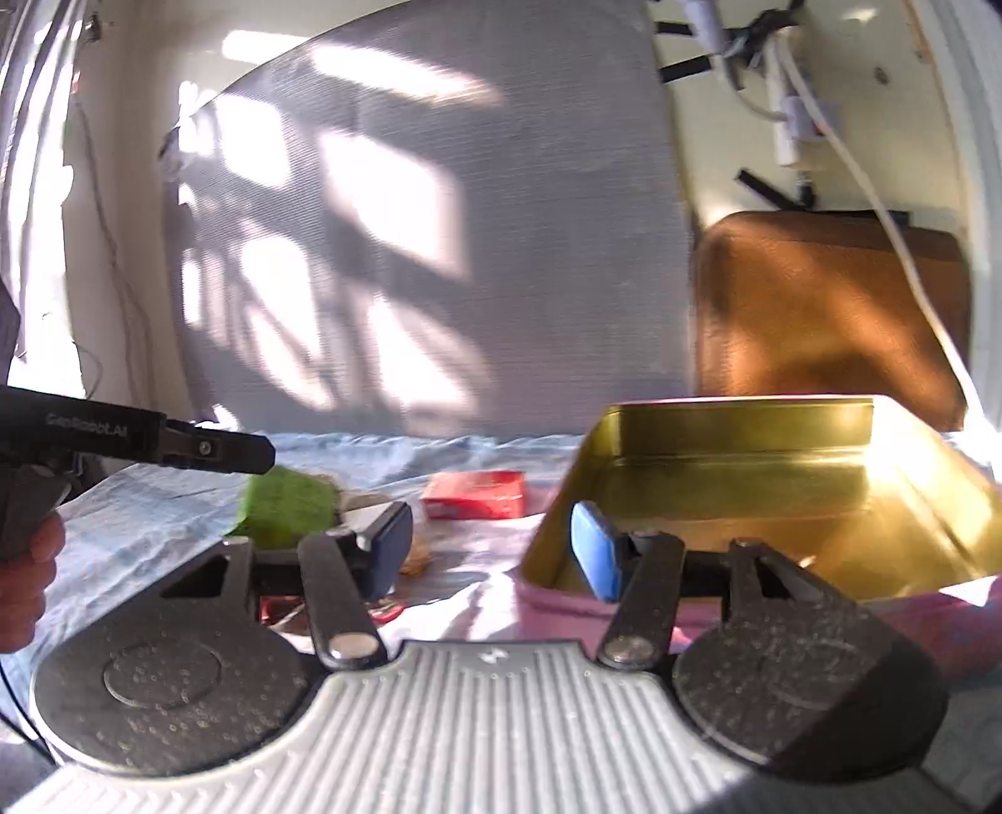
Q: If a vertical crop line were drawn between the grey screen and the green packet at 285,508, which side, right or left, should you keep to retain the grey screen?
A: right
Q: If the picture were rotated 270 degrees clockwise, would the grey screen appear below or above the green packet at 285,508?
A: above
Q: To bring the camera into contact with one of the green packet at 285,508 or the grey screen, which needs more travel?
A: the grey screen
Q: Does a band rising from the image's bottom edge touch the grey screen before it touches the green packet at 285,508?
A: no
